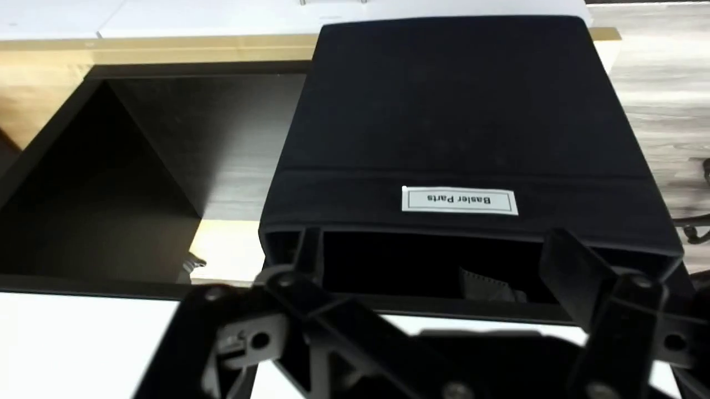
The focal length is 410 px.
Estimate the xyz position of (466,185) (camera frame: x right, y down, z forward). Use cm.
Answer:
(8.8, -1.2, 32.9)

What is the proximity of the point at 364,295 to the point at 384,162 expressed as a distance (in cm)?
12.2

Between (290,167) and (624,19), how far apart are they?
1.502m

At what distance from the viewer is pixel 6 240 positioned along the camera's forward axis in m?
0.478

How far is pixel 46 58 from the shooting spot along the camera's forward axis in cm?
64.5

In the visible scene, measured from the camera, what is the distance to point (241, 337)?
10.9 centimetres

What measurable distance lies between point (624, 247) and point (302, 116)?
29.6 cm

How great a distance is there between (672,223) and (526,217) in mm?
109

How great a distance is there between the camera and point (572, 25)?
475mm

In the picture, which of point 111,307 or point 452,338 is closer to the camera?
point 452,338

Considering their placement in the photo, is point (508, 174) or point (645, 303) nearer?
point (645, 303)

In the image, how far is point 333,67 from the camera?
0.458 metres

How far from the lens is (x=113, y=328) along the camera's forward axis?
376mm

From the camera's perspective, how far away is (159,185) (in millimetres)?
764

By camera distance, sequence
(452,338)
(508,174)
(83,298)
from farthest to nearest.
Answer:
(83,298), (508,174), (452,338)

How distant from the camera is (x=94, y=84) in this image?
614 millimetres

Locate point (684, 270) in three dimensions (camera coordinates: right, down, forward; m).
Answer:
(0.288, 0.061, 0.359)

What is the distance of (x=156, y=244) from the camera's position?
0.765m

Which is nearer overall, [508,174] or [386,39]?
[508,174]

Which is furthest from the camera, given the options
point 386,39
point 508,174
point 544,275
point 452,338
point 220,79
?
point 220,79

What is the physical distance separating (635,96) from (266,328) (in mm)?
1892

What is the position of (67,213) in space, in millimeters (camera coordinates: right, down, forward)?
(-401, 17, 564)

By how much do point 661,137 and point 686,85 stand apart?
0.257 m
